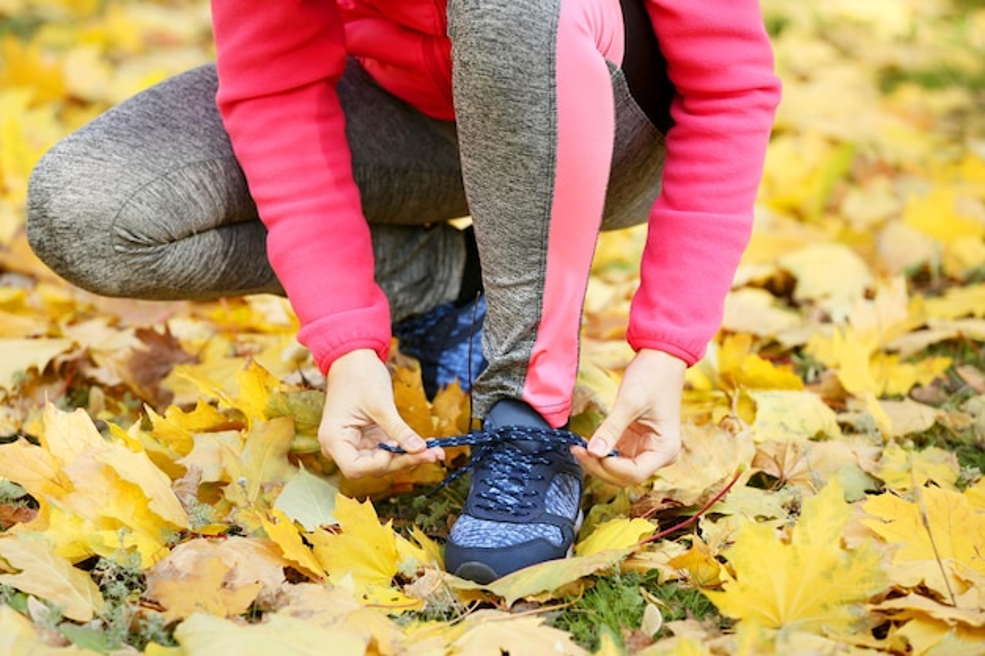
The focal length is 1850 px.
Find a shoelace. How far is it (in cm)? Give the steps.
Pixel: (505, 461)
Opposite edges: (383, 449), (616, 455)
Span in the image = sqrt((616 - 383)^2 + (455 - 449)^2) = 233 px
Actual span: about 18.8 cm
Distance = focal length * actual span / span in the image = 1850 * 18.8 / 233 = 149.3 cm
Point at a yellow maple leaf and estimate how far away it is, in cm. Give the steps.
Pixel: (801, 571)
Opposite edges: (708, 597), (877, 551)
Span in the image = sqrt((877 - 708)^2 + (597 - 551)^2) = 175 px
Actual span: about 12.6 cm
Distance = focal length * actual span / span in the image = 1850 * 12.6 / 175 = 133.2 cm
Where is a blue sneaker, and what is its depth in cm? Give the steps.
Pixel: (516, 497)
Opposite edges: (486, 582), (542, 419)
Span in the image = sqrt((542 - 486)^2 + (582 - 419)^2) = 172 px
Actual span: about 13.9 cm
Distance = focal length * actual span / span in the image = 1850 * 13.9 / 172 = 149.5 cm
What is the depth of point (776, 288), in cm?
222.5
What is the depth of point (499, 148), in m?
1.439
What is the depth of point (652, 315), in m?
1.509
